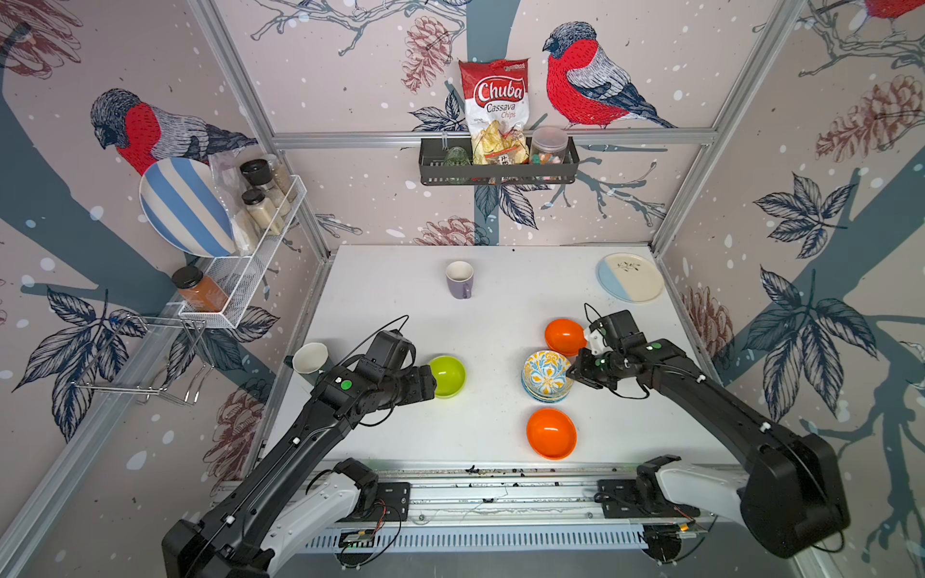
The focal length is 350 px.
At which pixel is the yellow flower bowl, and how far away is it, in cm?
(545, 398), 81.7 cm
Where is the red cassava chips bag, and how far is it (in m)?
(496, 93), 0.804 m
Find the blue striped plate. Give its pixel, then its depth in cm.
(183, 197), 68.1 cm
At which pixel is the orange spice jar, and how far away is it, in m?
(196, 292), 0.622 m
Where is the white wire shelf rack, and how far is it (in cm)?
(234, 273), 75.7 cm
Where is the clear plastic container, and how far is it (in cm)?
(549, 143), 83.0 cm
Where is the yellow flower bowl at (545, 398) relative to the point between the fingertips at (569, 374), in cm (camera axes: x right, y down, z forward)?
-6.2, 4.8, -2.2
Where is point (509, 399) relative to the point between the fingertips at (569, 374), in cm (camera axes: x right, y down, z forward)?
-13.7, 7.7, 5.5
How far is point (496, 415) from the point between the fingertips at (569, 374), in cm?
20.6
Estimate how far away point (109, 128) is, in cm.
56.4
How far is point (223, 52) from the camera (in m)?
0.767
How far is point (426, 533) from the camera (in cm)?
71.6
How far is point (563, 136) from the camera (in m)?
0.847
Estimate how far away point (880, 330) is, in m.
0.593
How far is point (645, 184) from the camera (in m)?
1.120
